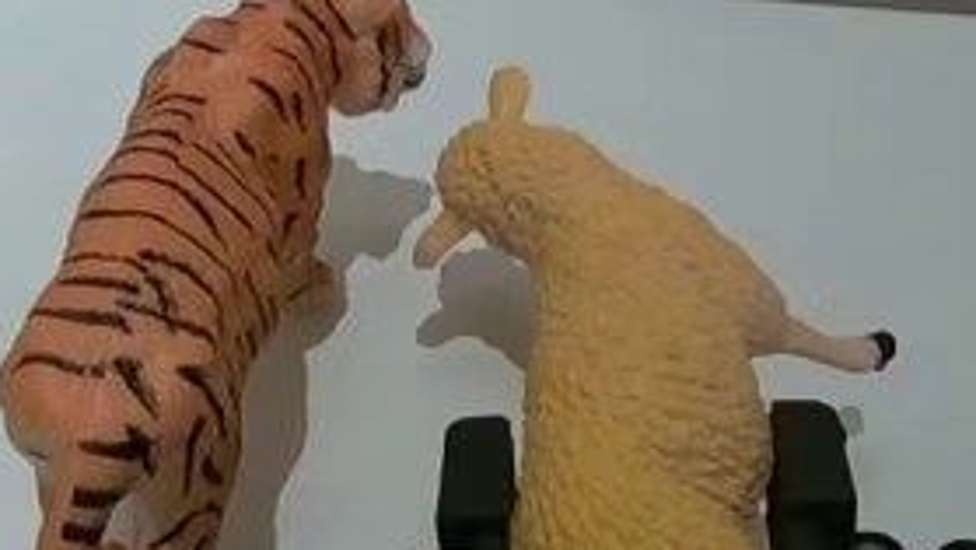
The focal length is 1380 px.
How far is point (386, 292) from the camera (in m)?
0.219
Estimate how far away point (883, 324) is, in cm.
24.1
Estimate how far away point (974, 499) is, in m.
0.219
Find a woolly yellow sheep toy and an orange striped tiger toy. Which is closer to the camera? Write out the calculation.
Woolly yellow sheep toy: pixel (613, 341), depth ~ 17.1 cm
Orange striped tiger toy: pixel (173, 327), depth ~ 13.9 cm
Comparison: 13.9 < 17.1
Closer to the camera: orange striped tiger toy
